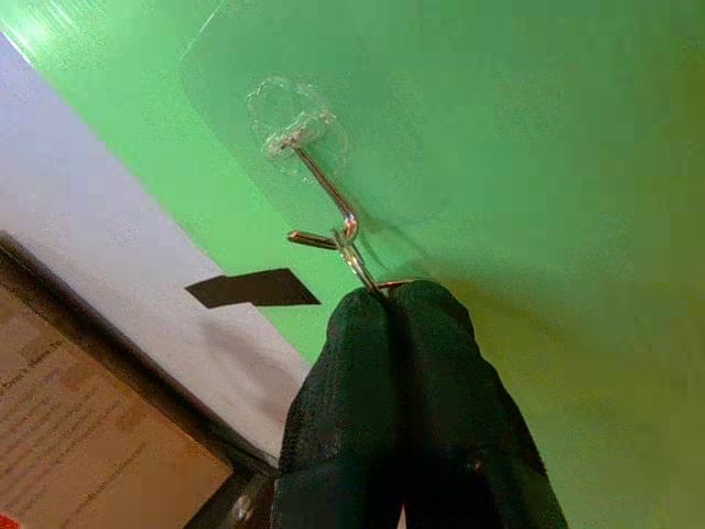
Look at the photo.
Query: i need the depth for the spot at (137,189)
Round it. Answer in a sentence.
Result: The distance from the camera to the spot at (137,189) is 18 centimeters.
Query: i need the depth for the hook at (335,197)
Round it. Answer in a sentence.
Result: The distance from the camera to the hook at (335,197) is 10 centimeters.
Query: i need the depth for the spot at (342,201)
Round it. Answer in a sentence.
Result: The distance from the camera to the spot at (342,201) is 10 centimeters.
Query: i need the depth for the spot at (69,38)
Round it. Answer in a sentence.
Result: The distance from the camera to the spot at (69,38) is 13 centimeters.
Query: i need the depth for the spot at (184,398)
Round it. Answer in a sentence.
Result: The distance from the camera to the spot at (184,398) is 59 centimeters.
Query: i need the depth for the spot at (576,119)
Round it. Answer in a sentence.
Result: The distance from the camera to the spot at (576,119) is 6 centimeters.
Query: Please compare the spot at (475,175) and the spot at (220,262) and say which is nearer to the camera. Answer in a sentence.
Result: Out of the spot at (475,175) and the spot at (220,262), closest to the camera is the spot at (475,175).
